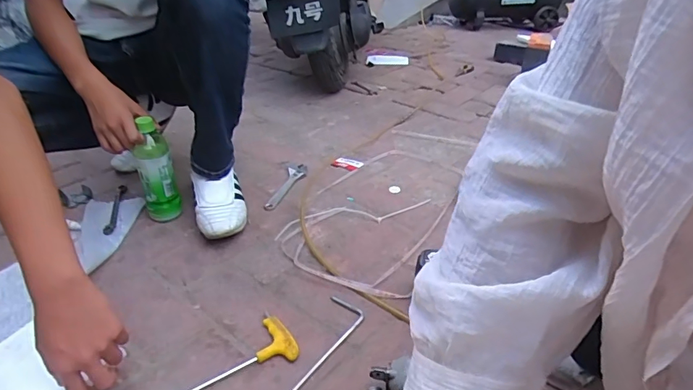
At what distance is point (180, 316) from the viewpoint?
692 millimetres

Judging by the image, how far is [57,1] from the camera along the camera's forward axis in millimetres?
850

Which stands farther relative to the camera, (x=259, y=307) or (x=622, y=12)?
(x=259, y=307)

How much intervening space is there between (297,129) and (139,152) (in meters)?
0.575

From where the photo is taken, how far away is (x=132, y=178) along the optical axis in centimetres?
107.0

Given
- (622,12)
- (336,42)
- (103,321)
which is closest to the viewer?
(622,12)

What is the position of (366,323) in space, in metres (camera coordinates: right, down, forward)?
(0.031, 0.196, 0.684)

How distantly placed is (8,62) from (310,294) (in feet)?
2.262

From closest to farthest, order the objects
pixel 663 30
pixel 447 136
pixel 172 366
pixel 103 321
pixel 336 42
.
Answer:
pixel 663 30
pixel 103 321
pixel 172 366
pixel 447 136
pixel 336 42

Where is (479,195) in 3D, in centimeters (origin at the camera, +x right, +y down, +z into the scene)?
(8.5, 0.0, 28.8)

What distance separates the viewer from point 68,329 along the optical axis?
50.2cm

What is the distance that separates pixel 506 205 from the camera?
275 millimetres

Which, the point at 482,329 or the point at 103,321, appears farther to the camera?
the point at 103,321

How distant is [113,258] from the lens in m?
0.819

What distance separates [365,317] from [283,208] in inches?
13.78

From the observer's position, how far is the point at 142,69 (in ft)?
3.037

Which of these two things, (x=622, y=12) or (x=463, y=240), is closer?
(x=622, y=12)

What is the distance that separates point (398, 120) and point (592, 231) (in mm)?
1181

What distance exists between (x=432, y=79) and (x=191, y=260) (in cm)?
133.3

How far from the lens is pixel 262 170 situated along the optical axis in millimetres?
1115

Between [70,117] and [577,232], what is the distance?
0.954 metres

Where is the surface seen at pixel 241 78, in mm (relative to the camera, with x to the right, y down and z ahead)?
(-190, -211, 810)

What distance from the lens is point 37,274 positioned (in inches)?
19.55
